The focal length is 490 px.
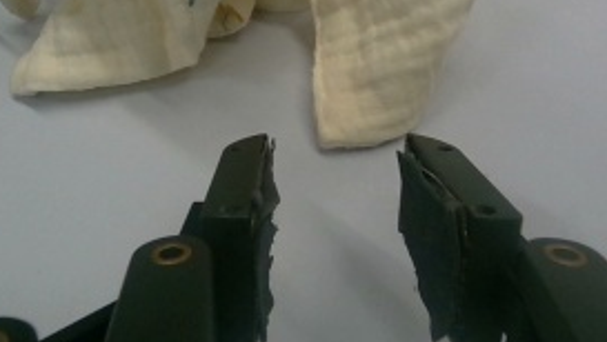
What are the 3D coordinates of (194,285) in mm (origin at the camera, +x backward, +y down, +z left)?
(-63, 15, 14)

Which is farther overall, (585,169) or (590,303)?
(585,169)

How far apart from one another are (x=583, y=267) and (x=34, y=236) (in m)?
0.14

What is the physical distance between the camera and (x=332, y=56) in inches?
6.08

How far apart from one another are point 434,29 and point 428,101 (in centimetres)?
2.8

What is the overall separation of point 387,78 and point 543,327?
98mm

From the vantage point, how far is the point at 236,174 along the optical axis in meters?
0.09

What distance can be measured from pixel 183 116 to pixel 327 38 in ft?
0.18

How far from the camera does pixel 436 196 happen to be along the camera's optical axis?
0.266 feet

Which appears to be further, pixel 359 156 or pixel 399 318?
pixel 359 156

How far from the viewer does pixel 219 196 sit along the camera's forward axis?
0.262 feet

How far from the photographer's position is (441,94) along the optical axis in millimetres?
160

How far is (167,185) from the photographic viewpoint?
0.497 feet

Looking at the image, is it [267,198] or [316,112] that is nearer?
[267,198]

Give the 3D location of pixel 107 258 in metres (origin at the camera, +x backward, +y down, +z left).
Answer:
(-0.141, 0.025, 0.057)

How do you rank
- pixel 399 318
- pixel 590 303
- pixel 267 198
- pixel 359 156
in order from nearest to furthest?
1. pixel 590 303
2. pixel 267 198
3. pixel 399 318
4. pixel 359 156

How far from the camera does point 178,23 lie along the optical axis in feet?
0.51

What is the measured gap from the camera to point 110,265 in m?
0.14

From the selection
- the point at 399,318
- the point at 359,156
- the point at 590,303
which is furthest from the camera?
the point at 359,156

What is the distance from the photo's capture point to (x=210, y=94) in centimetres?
17.0

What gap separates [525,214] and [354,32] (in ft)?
0.24

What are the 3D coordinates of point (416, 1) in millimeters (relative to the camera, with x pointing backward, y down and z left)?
(-137, -49, -32)
